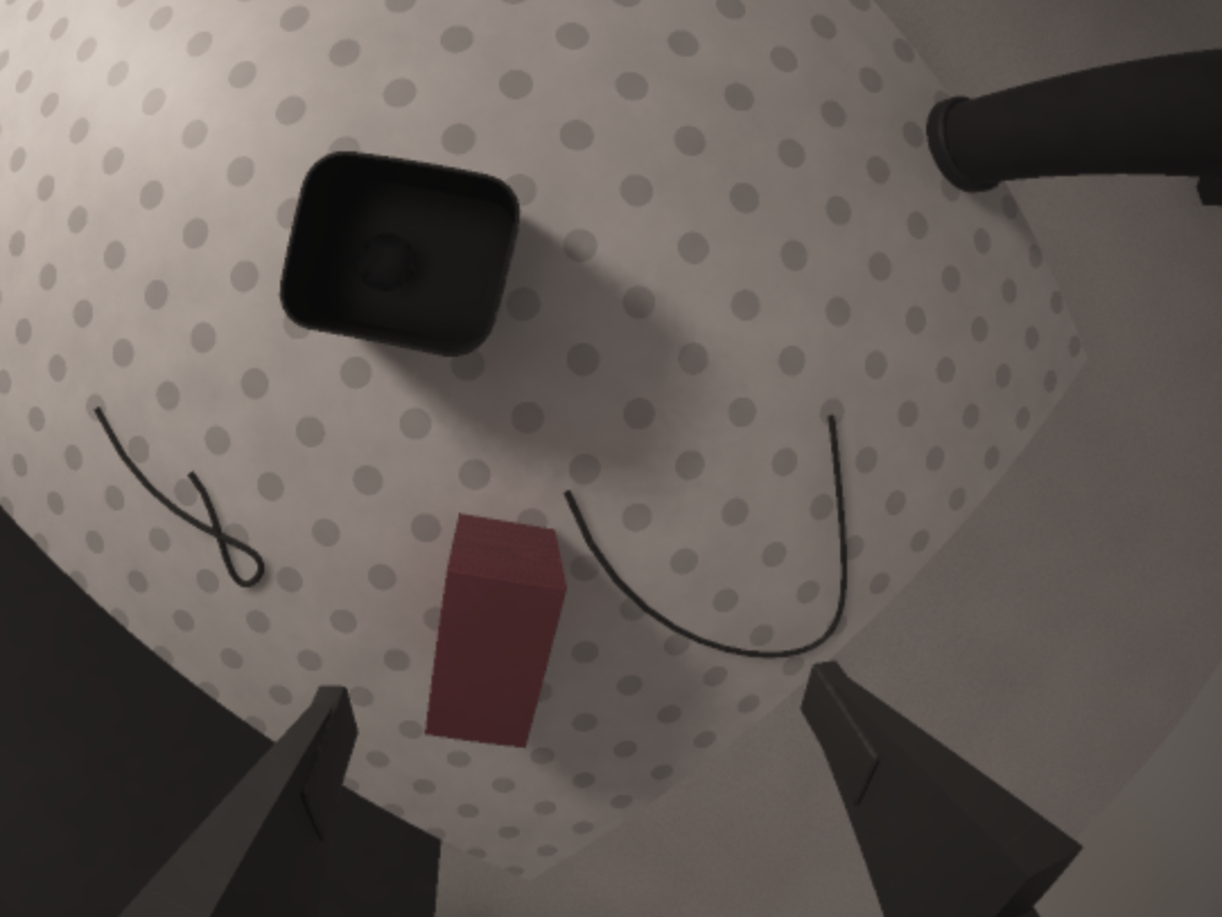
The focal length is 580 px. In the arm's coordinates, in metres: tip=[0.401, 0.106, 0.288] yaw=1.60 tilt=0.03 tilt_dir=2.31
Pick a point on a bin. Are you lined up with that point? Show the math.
Bin: at (437, 233)
Going straight down, the gripper lands at: (529, 402)
Error right in the picture ≈ -0.061 m
Error up in the picture ≈ 0.126 m
Picture right, in the arm's axes = (cos(yaw), sin(yaw)) = (cos(1.60), sin(1.60)) = (-0.029, 1.000)
Picture up, in the arm's axes = (-sin(yaw), cos(yaw)) = (-1.000, -0.029)
Move = error right * picture right + error up * picture up = -0.061 * (-0.029, 1.000) + 0.126 * (-1.000, -0.029) = (-0.124, -0.065) m
Target = tip + move = (0.401, 0.106) + (-0.124, -0.065) = (0.277, 0.041) m
Length of the move = sqrt((-0.124)^2 + (-0.065)^2) = 0.140 m
Lined up (within 0.02 m)? 0.140 >= 0.02, so no
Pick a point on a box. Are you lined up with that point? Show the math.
Box: at (495, 631)
Going straight down, the gripper lands at: (529, 402)
Error right in the picture ≈ -0.029 m
Error up in the picture ≈ -0.130 m
Picture right, in the arm's axes = (cos(yaw), sin(yaw)) = (cos(1.60), sin(1.60)) = (-0.029, 1.000)
Picture up, in the arm's axes = (-sin(yaw), cos(yaw)) = (-1.000, -0.029)
Move = error right * picture right + error up * picture up = -0.029 * (-0.029, 1.000) + (-0.130) * (-1.000, -0.029) = (0.131, -0.025) m
Target = tip + move = (0.401, 0.106) + (0.131, -0.025) = (0.532, 0.081) m
Length of the move = sqrt(0.131^2 + (-0.025)^2) = 0.133 m
Lined up (within 0.02 m)? 0.133 >= 0.02, so no
